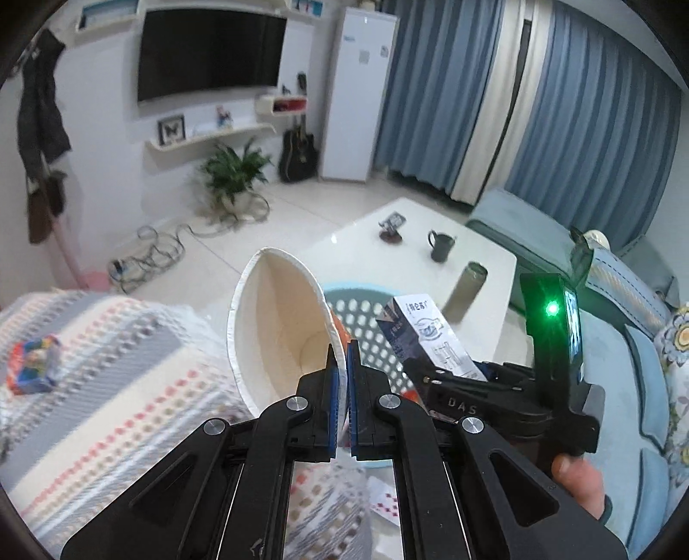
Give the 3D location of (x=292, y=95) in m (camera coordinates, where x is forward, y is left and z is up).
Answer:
(1.822, 0.450, 1.622)

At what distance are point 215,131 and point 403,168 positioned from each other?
5.966 feet

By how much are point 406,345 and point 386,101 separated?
262.9 cm

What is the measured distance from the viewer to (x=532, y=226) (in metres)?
1.38

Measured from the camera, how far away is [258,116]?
1710mm

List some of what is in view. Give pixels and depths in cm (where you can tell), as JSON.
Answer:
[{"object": "blue sofa", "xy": [637, 388]}, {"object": "patterned blanket", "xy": [108, 388]}, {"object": "carton", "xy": [426, 336], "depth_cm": 23.4}, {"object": "basket", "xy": [366, 302], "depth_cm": 42.4}, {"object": "empty paper cup", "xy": [276, 328], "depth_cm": 14.4}]

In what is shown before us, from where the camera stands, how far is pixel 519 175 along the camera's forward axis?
72.41 inches

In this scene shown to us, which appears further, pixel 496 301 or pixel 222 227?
pixel 222 227

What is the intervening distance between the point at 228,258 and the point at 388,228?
3.090ft

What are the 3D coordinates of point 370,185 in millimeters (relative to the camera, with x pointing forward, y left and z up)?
(2522, -255, 991)

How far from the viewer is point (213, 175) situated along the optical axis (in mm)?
1487

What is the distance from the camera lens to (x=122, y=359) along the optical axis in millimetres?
175

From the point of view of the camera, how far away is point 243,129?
1.55m

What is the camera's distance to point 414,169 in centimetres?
243.1

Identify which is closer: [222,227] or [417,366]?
[417,366]

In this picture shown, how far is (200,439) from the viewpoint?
0.183 ft

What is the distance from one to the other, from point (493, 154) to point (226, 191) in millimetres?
2201

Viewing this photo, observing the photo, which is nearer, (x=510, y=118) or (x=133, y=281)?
(x=133, y=281)
